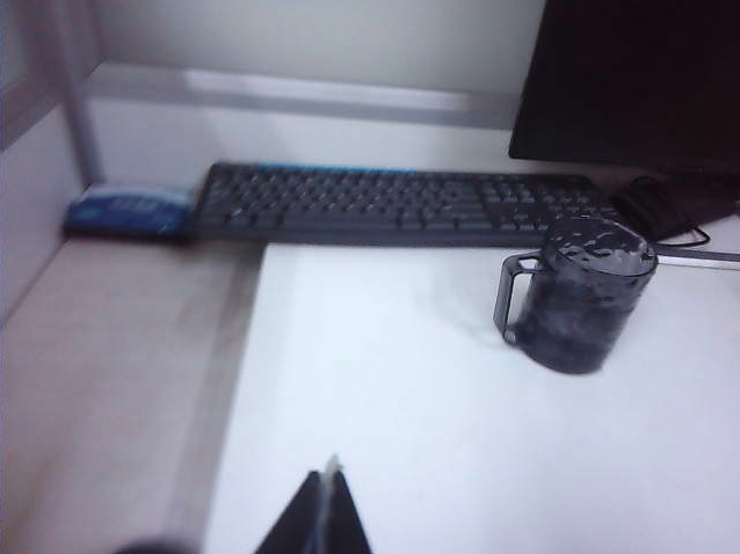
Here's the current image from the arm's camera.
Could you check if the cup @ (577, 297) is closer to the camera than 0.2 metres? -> no
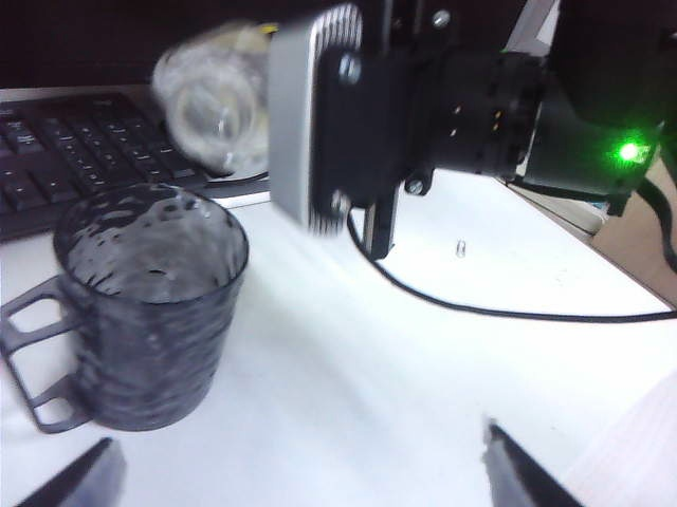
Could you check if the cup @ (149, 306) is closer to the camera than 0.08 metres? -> no
